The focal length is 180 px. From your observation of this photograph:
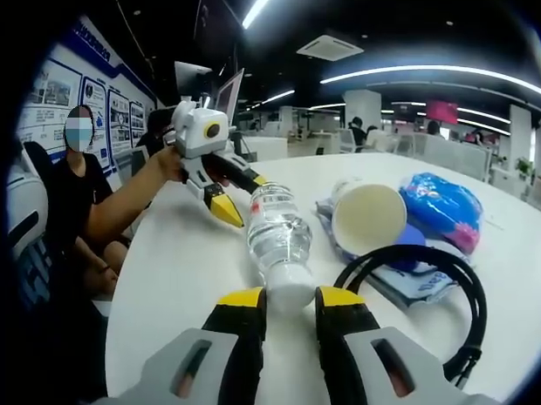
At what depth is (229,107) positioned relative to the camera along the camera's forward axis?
66.0 cm

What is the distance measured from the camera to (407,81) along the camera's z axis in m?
2.961

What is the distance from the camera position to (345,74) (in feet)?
11.884

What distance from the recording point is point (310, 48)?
7.800 feet

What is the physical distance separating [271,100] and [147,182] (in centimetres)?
536.5

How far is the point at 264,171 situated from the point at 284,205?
0.394 meters

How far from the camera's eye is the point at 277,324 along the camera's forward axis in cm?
11.5

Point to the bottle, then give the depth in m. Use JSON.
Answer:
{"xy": [277, 238], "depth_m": 0.136}

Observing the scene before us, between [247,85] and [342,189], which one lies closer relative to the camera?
[342,189]

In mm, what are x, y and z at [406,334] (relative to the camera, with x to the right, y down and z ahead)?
(94, 96, 79)

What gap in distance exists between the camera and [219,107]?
0.787 m

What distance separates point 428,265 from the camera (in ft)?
0.356

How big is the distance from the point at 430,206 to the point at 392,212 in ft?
0.292

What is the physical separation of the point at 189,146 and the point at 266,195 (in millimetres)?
130

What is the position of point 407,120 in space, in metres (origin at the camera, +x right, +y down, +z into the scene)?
(2.468, -1.537, 2.456)

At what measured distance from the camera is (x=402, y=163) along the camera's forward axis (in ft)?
2.097

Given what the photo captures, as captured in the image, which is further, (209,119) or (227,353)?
(209,119)

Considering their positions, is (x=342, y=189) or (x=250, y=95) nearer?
(x=342, y=189)
